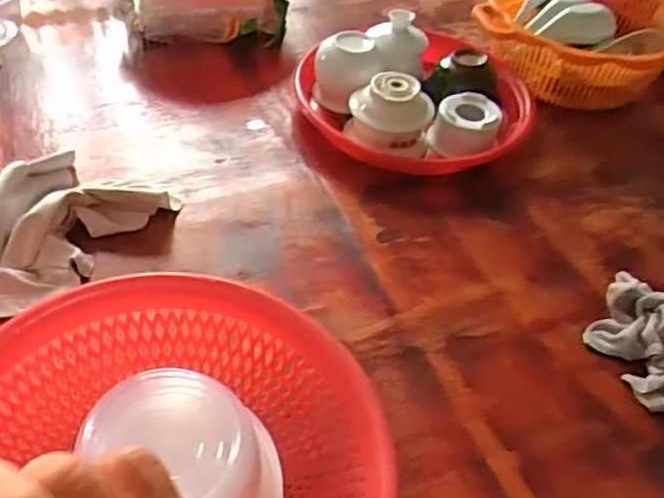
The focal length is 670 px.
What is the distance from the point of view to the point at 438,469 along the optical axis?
451 millimetres

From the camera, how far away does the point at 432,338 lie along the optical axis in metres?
0.548

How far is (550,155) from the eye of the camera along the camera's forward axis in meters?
0.716

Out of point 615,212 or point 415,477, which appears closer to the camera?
point 415,477

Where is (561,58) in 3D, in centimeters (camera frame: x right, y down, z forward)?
(23.8, -19.8, 73.9)

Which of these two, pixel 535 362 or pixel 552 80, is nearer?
pixel 535 362

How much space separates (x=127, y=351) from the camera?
44.7 cm

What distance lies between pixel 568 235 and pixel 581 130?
17.4cm

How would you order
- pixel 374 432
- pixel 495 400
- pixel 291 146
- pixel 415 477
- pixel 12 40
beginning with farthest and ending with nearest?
pixel 12 40, pixel 291 146, pixel 495 400, pixel 415 477, pixel 374 432

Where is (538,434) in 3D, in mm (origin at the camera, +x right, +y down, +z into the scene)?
(150, 136, 493)

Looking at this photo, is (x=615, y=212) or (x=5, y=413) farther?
(x=615, y=212)

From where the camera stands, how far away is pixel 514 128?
28.42 inches

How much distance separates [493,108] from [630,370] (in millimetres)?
302

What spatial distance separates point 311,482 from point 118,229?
11.51 inches

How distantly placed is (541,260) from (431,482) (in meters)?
0.254

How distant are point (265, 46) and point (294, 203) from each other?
286 millimetres

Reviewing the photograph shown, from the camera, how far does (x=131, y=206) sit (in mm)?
583

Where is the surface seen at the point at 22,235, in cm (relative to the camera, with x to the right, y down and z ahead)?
(-25.5, -1.2, 52.9)

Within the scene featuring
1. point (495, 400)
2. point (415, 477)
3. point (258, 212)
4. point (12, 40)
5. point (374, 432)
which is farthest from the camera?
point (12, 40)

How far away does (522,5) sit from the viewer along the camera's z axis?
2.802 ft

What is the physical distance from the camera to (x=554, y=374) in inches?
21.04

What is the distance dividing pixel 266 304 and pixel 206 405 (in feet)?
0.327

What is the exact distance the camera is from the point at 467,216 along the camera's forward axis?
644 mm
